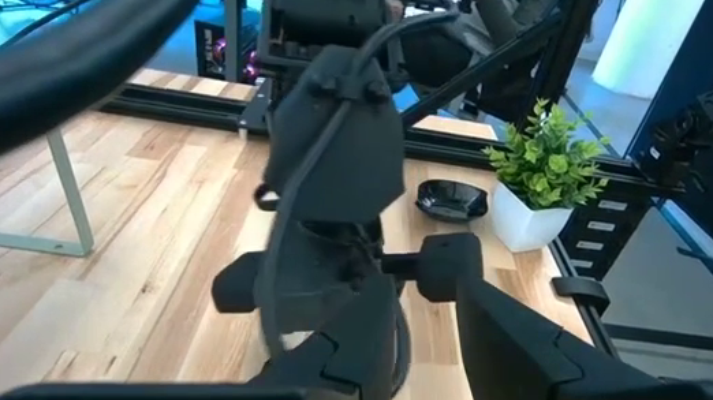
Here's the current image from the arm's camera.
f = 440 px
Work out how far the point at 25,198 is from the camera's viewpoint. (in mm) The depth is 479 mm.
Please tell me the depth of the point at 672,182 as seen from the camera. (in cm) The camera is 66.9 cm from the point at 672,182.
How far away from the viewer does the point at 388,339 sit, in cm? I'd estimate 8.2 cm.
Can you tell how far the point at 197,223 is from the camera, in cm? About 48.1 cm.
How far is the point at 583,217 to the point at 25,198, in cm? Just about 74.8 cm.
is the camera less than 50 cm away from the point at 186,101 No.
